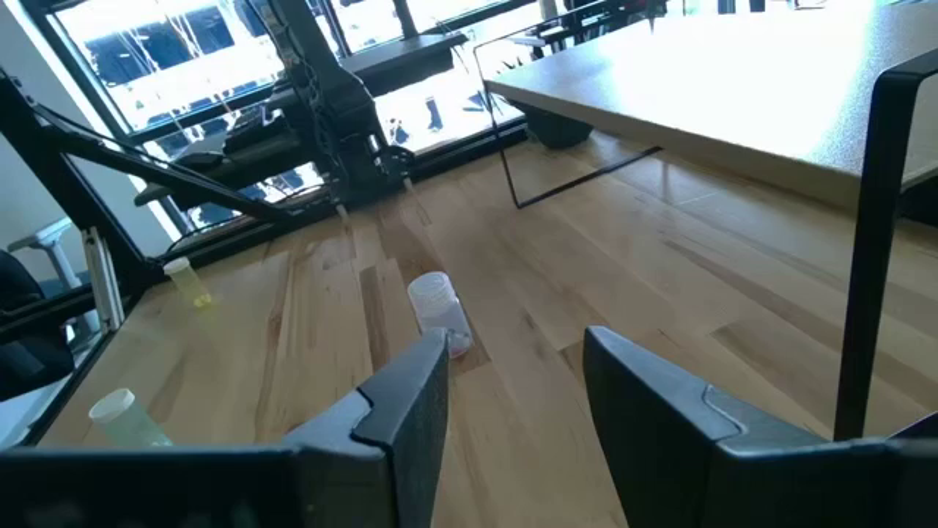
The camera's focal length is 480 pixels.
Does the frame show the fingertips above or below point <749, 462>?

above

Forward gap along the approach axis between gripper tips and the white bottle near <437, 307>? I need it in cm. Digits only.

21.2

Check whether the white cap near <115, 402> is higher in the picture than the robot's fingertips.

no

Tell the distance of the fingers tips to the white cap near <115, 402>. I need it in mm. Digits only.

356

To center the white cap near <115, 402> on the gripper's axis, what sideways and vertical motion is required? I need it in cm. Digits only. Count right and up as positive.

[-26.7, -15.3]

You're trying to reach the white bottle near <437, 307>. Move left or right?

left

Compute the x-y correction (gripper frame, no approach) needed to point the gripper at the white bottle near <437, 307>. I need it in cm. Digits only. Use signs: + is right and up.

[-4.0, -9.4]

